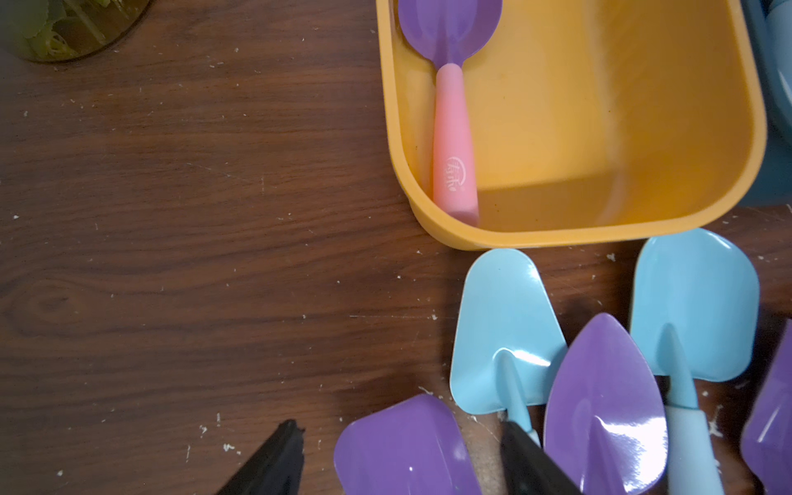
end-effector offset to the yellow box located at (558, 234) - Right: 6.9 cm; up: 4.3 cm; forward: 4.7 cm.
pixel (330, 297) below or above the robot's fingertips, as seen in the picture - Above.
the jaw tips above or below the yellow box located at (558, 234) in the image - Below.
